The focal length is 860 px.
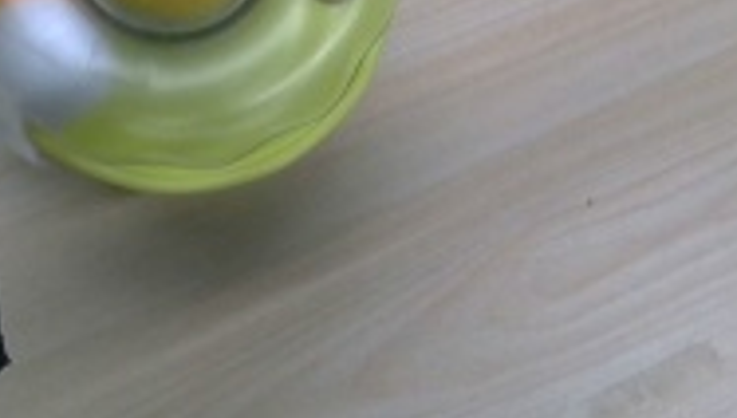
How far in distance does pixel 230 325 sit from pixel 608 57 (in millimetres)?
122

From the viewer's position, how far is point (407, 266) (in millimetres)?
210

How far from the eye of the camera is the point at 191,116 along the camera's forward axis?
15.7cm

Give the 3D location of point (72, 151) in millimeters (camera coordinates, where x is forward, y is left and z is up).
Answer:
(161, 57, 11)

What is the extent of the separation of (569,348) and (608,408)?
0.057 ft

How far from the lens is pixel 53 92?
0.497 feet

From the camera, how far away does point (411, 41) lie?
0.219 metres

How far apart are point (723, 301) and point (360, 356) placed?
3.84 inches

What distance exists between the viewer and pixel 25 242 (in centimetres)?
19.1

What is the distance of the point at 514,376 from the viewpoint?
0.213 meters

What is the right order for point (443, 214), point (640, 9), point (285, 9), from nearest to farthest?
point (285, 9), point (443, 214), point (640, 9)

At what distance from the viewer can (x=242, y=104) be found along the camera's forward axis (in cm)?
15.7

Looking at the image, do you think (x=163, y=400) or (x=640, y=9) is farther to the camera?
(x=640, y=9)

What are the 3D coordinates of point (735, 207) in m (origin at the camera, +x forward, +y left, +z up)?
(0.233, -0.098, 0.001)

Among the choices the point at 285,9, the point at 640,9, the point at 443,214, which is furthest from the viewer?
the point at 640,9

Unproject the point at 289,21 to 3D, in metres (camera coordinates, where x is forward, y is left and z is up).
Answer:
(0.156, 0.015, 0.035)

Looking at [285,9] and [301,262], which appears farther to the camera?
[301,262]

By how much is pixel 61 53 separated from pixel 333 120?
52 mm

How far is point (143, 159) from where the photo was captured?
6.40 inches

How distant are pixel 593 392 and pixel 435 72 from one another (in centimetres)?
8.9

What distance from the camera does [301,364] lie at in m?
0.202

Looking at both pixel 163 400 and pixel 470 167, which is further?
pixel 470 167

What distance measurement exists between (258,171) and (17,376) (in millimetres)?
74
